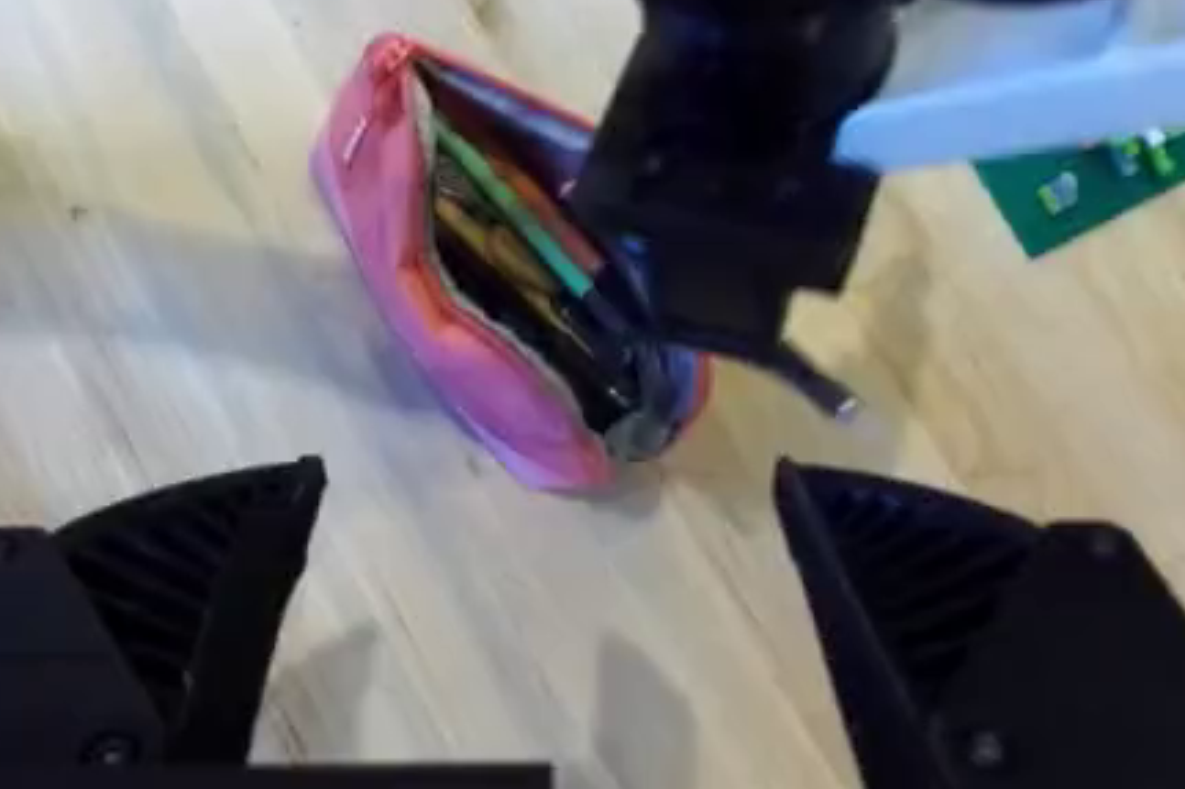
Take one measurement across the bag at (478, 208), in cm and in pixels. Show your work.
Real size ≈ 20.5 cm
Endpoints: (391, 36), (615, 477)
Size in pixels = √((615 − 391)² + (477 − 36)²) = 495 px
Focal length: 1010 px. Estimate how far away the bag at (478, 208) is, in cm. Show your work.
Depth = focal length × real size ÷ size in pixels = 1010 × 20.5 ÷ 495 = 41.8 cm
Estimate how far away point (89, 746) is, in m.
0.110
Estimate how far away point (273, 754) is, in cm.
42.9
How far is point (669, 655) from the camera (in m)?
0.465
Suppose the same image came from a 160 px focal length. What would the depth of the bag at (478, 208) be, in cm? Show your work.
Depth = focal length × real size ÷ size in pixels = 160 × 20.5 ÷ 495 = 6.6 cm
